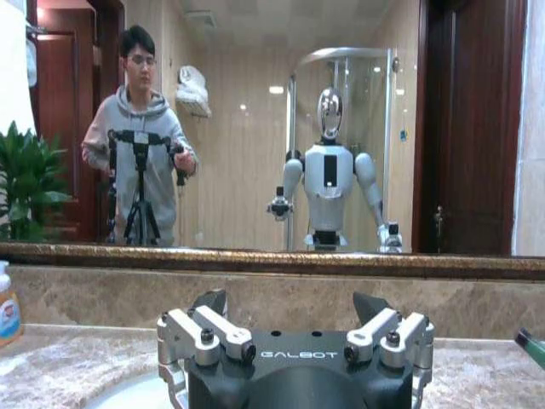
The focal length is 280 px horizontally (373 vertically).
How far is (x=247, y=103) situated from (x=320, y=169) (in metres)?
2.130

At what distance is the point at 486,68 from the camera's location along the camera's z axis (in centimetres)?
73.7

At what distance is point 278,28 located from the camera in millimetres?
2508

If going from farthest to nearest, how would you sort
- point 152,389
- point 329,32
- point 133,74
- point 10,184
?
1. point 329,32
2. point 133,74
3. point 10,184
4. point 152,389

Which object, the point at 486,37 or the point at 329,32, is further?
the point at 329,32

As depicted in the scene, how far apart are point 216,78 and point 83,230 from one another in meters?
1.606

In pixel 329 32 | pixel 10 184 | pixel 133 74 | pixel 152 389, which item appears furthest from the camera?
pixel 329 32

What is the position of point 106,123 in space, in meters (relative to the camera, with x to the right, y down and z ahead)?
(-0.578, -0.205, 0.905)

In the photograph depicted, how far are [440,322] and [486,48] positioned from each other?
1.977ft

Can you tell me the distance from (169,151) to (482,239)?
0.909 meters

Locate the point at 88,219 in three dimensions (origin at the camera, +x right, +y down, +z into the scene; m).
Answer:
(-1.237, 0.060, 1.745)

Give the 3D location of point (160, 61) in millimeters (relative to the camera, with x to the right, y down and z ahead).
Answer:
(-856, -770, 1944)

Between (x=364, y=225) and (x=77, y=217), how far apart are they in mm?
1747

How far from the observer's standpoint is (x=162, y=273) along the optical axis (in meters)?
0.469

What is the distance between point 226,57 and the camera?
2.756 m

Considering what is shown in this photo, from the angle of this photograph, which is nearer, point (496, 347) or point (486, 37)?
point (496, 347)

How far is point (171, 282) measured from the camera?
1.538ft

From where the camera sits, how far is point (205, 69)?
274.0 centimetres

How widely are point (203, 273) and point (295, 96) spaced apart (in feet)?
8.059

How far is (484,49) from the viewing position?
75.2 cm

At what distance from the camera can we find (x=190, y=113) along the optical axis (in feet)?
8.194

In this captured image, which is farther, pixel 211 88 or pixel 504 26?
pixel 211 88

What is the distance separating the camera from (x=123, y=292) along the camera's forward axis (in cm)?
46.5
